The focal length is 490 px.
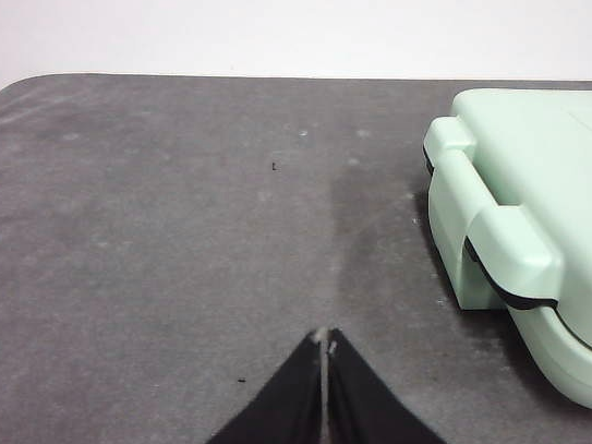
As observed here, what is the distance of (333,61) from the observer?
68.6cm

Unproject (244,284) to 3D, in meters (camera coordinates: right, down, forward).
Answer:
(-0.033, 0.040, 0.321)

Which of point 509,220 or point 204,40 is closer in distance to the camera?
point 509,220

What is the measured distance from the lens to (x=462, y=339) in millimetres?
277

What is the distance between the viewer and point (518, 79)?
694mm

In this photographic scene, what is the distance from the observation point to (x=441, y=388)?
0.250 meters

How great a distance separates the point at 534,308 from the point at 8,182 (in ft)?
1.381

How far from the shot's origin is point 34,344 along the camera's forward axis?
0.281 metres

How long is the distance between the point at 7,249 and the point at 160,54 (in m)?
0.410

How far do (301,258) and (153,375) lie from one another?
125 millimetres

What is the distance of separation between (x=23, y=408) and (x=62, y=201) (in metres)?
0.203

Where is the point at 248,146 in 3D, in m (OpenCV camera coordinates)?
(-0.048, -0.075, 0.499)

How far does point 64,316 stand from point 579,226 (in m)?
0.280

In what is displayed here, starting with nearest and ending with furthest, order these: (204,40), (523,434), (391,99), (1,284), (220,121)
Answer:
(523,434) < (1,284) < (220,121) < (391,99) < (204,40)

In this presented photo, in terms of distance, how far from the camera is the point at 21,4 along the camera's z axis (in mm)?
653

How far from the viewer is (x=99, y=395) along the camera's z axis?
25.2 cm

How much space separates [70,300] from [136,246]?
6.1cm

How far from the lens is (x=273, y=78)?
0.694 meters

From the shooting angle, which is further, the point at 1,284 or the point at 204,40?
the point at 204,40

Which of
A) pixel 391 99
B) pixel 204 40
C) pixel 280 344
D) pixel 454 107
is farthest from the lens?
pixel 204 40

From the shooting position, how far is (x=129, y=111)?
58.0cm

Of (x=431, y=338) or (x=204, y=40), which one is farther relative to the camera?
(x=204, y=40)

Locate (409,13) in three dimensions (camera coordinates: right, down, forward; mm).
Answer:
(150, -275, 651)
